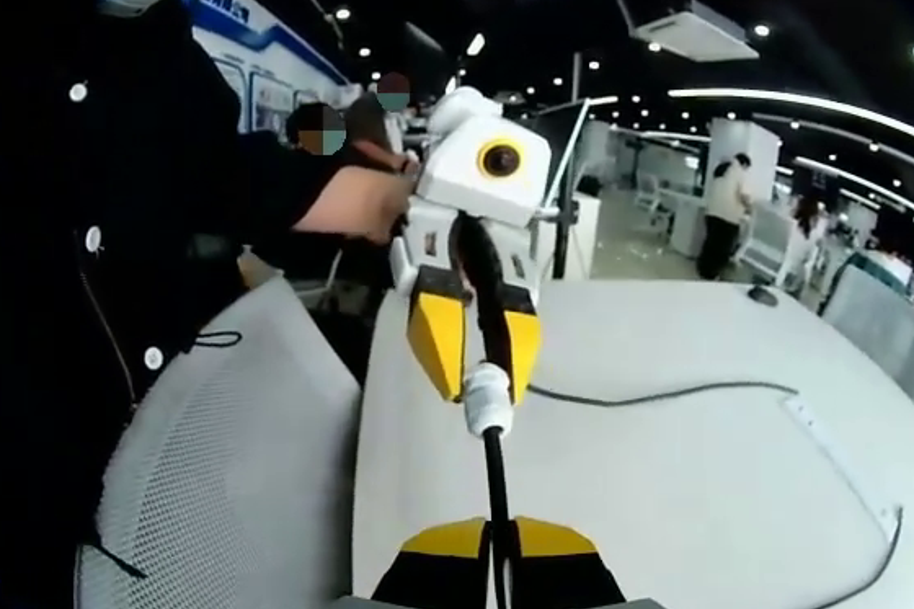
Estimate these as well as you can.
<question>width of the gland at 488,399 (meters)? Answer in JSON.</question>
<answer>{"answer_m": 0.019}</answer>
